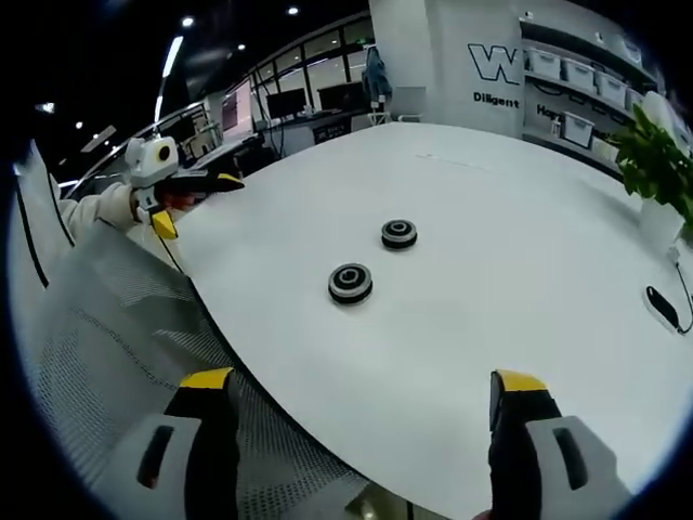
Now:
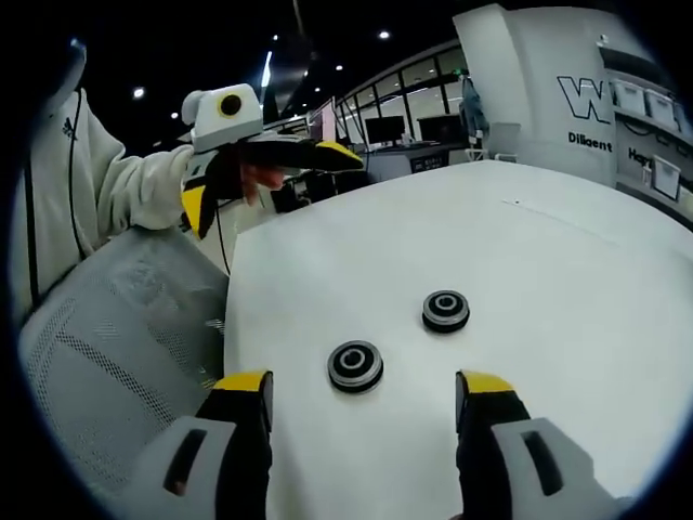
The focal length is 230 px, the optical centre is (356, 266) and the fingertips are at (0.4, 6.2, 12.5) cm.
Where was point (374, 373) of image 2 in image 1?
[367, 283]
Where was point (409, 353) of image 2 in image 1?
[382, 266]
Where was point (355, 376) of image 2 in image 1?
[353, 288]
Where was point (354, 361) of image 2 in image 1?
[350, 277]
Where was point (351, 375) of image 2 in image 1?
[349, 287]
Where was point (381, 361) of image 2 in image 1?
[370, 274]
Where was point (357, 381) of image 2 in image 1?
[356, 292]
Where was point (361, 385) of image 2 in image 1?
[359, 294]
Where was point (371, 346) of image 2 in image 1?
[361, 265]
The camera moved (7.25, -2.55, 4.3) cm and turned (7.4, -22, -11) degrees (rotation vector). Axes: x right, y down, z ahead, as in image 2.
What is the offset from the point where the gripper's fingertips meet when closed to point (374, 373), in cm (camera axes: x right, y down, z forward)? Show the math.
Match in image 1: (367, 283)
Lens distortion: small
Without the rotation = (367, 283) rotated by (-7.4, 22, 11) degrees = (456, 328)
Shift in x = 456 − 374 = 82 px
Pixels from centre = 456 − 356 = 100 px
Depth = (focal length × move right − pixels from centre × move ahead) ÷ shift = (230 × 7.25 − 100 × 4.3) ÷ 82 = (1667.5 − 430) ÷ 82 = 1237.5 ÷ 82 = 15.1 cm
Right of the camera ≈ 1.2 cm
Down from the camera ≈ 7.6 cm
From the fingertips = (right, down, depth) − fingertips = (1.2, 7.6, 15.1) − (0.4, 6.2, 12.5) = (0.8, 1.4, 2.6) cm
Between the fingers? no
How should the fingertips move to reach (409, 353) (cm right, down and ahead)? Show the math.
Match in image 1: (382, 266)
Lens distortion: small
Without the rotation = (382, 266) rotated by (-7.4, 22, 11) degrees = (477, 313)
Shift in x = 477 − 409 = 68 px
Pixels from centre = 477 − 356 = 121 px
Depth = (focal length × move right − pixels from centre × move ahead) ÷ shift = (230 × 7.25 − 121 × 4.3) ÷ 68 = (1667.5 − 520.3) ÷ 68 = 1147.2 ÷ 68 = 16.9 cm
Right of the camera ≈ 4.2 cm
Down from the camera ≈ 6.9 cm
From the fingertips = (right, down, depth) − fingertips = (4.2, 6.9, 16.9) − (0.4, 6.2, 12.5) = (3.8, 0.7, 4.4) cm
Between the fingers? no
